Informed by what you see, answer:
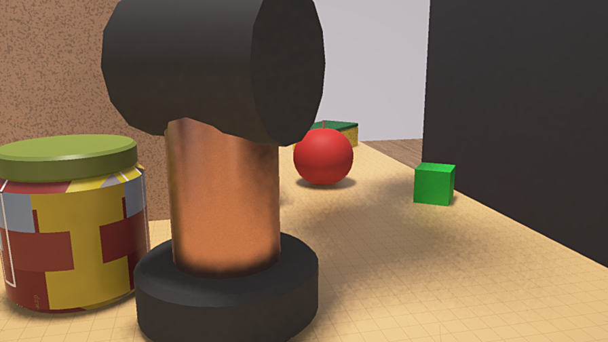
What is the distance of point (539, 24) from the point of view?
0.713 metres

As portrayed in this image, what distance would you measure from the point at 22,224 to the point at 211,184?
11.8 centimetres

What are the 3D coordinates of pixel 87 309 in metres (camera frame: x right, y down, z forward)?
(-0.131, 0.084, 0.300)

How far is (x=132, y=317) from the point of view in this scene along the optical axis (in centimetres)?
29.3

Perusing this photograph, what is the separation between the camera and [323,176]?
558 millimetres

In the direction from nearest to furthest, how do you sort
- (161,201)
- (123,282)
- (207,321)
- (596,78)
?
(207,321), (123,282), (161,201), (596,78)

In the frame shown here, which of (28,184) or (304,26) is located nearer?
(304,26)

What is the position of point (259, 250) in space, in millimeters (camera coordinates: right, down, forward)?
(-24, 43, 270)

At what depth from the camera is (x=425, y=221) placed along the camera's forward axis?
0.458m

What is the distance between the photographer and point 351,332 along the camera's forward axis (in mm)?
278

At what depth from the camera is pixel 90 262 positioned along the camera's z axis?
292 mm

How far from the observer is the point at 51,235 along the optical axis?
281mm

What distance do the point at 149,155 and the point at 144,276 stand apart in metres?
0.201

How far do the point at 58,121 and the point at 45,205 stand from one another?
17.1cm

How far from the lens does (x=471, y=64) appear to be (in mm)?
887

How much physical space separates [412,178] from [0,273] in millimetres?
442

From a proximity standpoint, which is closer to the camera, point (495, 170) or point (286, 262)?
point (286, 262)
